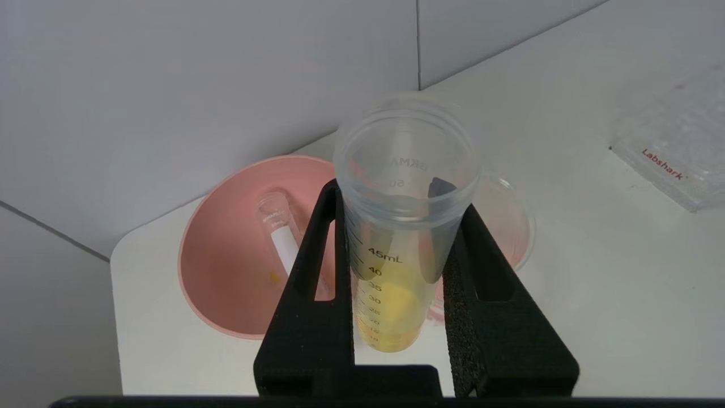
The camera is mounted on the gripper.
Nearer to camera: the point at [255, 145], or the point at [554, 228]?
It's the point at [554, 228].
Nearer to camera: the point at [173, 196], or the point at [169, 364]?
It's the point at [169, 364].
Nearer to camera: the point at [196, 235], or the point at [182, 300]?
It's the point at [196, 235].
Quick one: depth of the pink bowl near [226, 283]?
It's 12.0 in away.
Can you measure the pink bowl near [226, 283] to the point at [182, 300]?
Estimated: 2.7 in.
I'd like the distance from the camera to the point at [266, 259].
I'd estimate 13.2 in.
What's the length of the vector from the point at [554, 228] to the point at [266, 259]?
It comes to 10.2 in.
